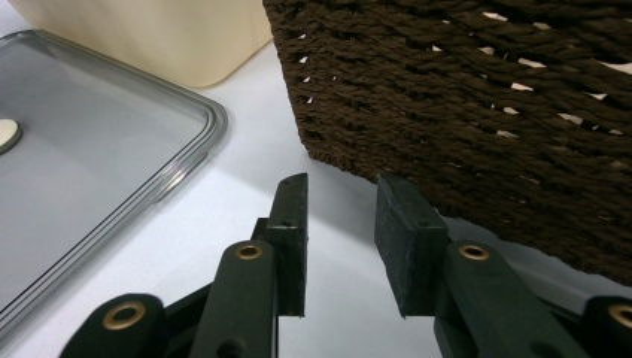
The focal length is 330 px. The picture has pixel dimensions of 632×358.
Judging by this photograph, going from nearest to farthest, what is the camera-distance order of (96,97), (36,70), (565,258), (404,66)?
(404,66) < (565,258) < (96,97) < (36,70)

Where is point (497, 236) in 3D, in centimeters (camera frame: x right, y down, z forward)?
(8.2, 2.6, 14.5)

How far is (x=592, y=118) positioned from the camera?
8.7cm

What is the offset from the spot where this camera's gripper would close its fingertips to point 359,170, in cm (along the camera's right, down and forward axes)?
(1.5, -1.1, 5.7)

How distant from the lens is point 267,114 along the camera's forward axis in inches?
8.50

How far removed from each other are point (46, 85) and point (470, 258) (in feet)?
1.10

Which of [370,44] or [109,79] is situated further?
[109,79]

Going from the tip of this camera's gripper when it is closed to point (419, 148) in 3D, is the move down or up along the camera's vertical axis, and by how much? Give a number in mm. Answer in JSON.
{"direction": "up", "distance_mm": 19}

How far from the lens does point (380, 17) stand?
0.10 metres

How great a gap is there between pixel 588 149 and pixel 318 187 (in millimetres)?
113

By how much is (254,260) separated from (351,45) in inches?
3.33

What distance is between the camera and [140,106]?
0.23 meters

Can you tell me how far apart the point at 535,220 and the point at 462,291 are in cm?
8.7

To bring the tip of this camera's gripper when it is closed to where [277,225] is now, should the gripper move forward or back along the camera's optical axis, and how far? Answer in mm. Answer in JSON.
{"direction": "back", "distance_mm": 38}

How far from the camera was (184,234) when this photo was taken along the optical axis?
16.5cm

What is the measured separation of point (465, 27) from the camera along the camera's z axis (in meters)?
0.09

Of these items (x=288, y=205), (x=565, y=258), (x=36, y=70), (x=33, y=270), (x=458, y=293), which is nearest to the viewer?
(x=458, y=293)

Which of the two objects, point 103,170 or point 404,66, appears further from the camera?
point 103,170

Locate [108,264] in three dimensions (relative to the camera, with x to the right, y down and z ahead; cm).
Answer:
(-10.2, 4.3, 15.9)

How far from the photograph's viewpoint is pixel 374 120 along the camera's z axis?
5.48 inches

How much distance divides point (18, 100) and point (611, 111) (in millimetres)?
361

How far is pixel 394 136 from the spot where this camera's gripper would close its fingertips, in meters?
0.04

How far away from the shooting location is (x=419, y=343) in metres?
0.12

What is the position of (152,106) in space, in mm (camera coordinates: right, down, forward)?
(-117, -52, 233)

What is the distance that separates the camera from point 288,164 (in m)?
0.19

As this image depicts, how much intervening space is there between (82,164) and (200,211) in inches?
3.76

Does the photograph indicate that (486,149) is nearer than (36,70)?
Yes
